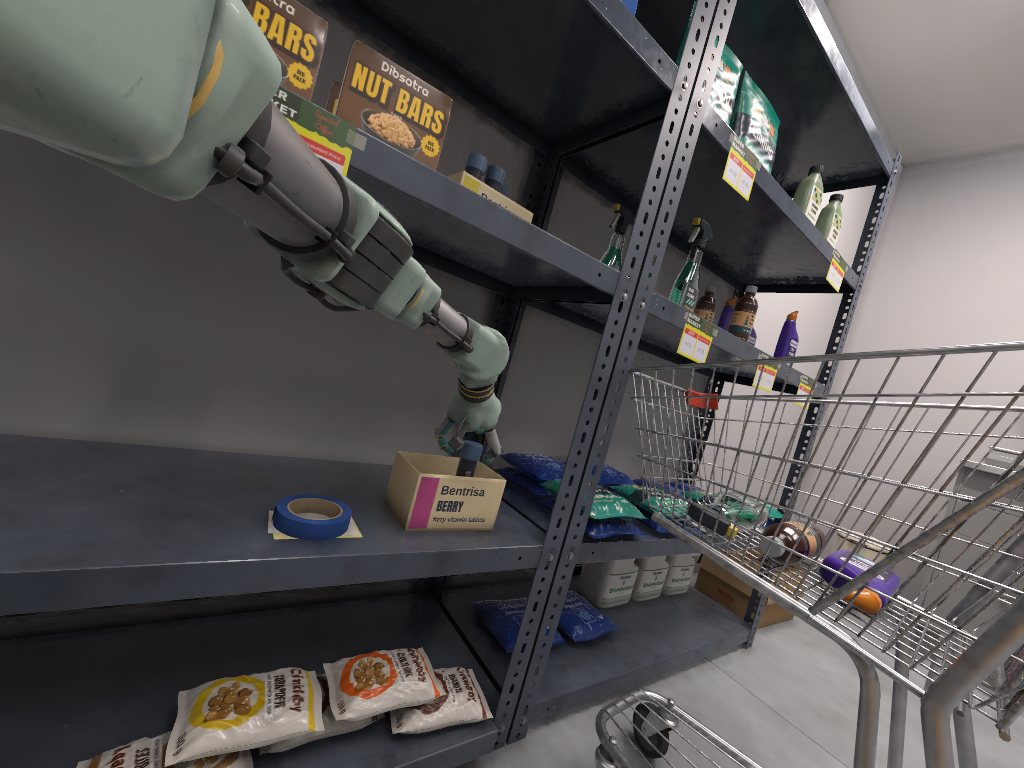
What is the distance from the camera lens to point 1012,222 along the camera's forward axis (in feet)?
7.490

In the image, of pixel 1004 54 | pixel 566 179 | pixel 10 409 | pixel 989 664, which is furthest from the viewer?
pixel 1004 54

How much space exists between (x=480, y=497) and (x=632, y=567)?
0.898 m

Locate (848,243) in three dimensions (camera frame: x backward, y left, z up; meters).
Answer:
(-2.467, -1.994, 0.833)

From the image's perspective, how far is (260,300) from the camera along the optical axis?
87.4 centimetres

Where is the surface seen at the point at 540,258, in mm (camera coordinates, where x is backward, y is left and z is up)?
(-698, -48, 211)

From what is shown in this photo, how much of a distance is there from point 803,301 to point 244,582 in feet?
8.874

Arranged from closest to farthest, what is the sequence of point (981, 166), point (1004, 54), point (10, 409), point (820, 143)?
point (10, 409) → point (820, 143) → point (1004, 54) → point (981, 166)

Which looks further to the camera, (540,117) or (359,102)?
(540,117)

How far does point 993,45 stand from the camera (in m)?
1.833

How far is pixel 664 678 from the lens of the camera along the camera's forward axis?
1.241m

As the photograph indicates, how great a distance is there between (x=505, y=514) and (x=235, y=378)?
2.130ft

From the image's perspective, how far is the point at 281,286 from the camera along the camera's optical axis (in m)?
0.891

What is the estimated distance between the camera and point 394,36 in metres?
0.890

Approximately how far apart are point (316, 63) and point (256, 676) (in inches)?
36.58

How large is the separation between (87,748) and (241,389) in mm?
591

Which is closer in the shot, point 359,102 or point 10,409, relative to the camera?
point 359,102

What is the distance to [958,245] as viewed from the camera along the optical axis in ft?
7.990

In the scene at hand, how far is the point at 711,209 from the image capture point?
127.0 centimetres

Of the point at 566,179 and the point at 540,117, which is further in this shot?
the point at 566,179

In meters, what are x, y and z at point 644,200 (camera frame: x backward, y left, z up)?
(-0.805, -0.256, 0.355)

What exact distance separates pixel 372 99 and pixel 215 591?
680mm

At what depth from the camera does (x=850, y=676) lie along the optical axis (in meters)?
1.545
